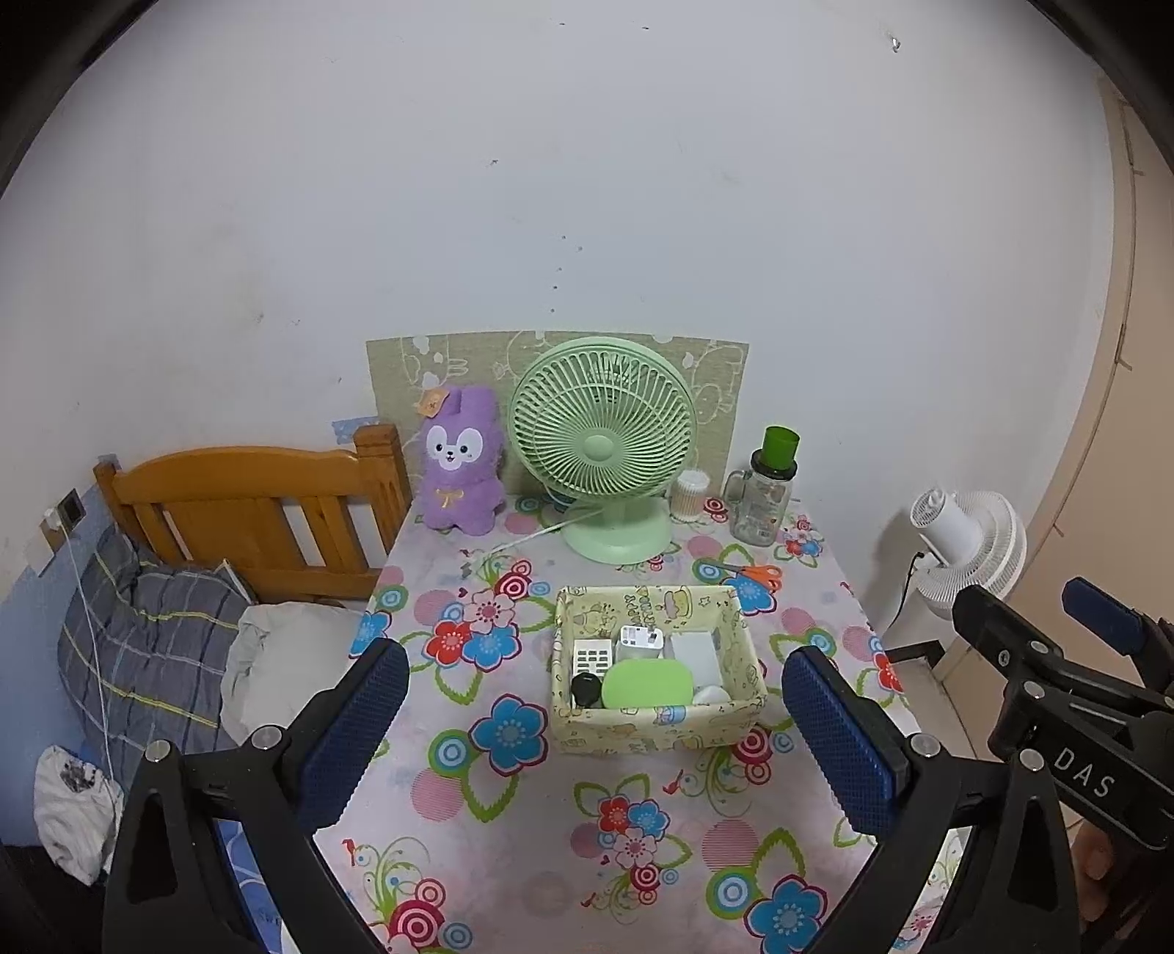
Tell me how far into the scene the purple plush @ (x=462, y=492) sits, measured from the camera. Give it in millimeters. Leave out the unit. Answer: 651
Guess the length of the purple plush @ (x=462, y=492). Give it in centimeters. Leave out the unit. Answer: 21.9
